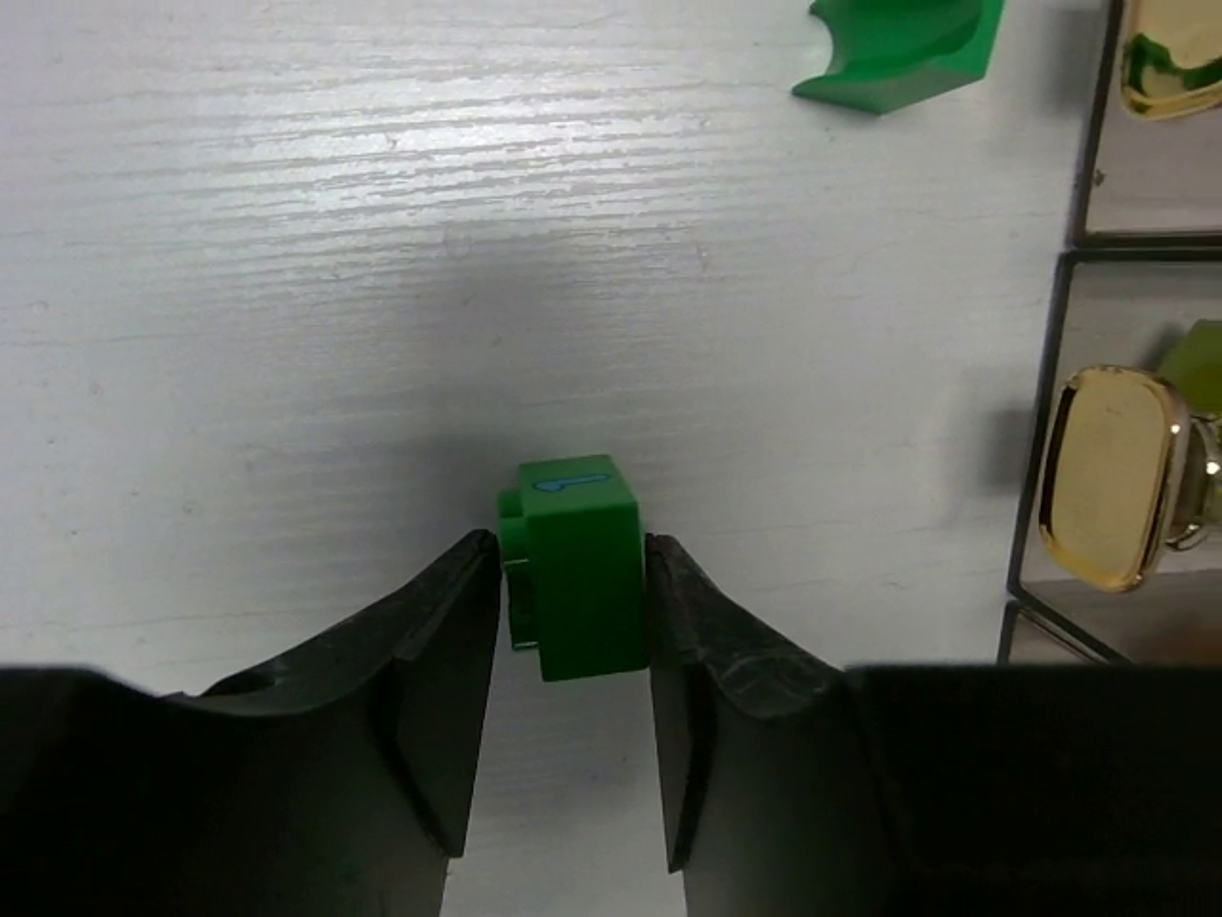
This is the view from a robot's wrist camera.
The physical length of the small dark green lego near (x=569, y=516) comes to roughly 0.04 m.
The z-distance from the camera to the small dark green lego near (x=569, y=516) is 0.12 m.
